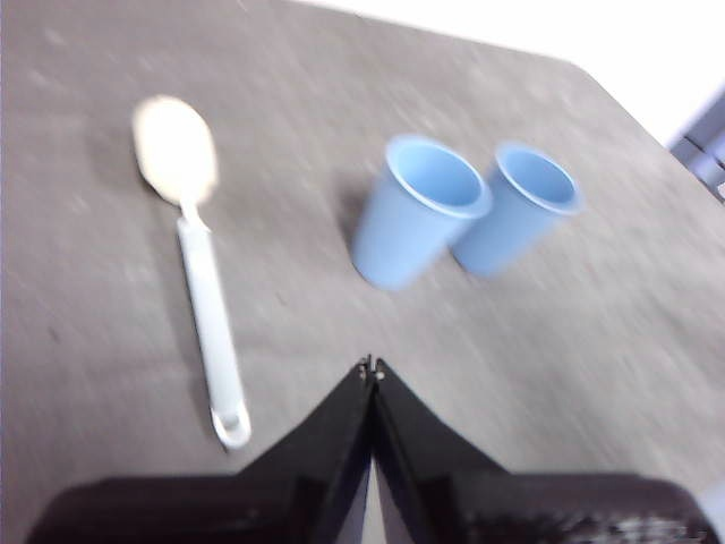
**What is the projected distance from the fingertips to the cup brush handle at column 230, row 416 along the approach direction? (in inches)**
~5.6 in

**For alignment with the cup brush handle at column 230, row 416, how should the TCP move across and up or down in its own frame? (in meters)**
left: 0.083 m, down: 0.116 m

